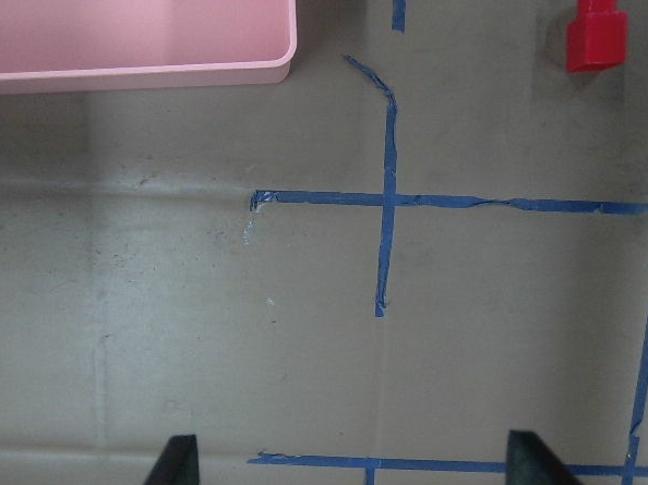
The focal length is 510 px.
The end effector points straight at the red block after shifting 20 centimetres right and 20 centimetres up.
Moving straight along its axis, the tool tip reaches the level of the red block after 24 centimetres.
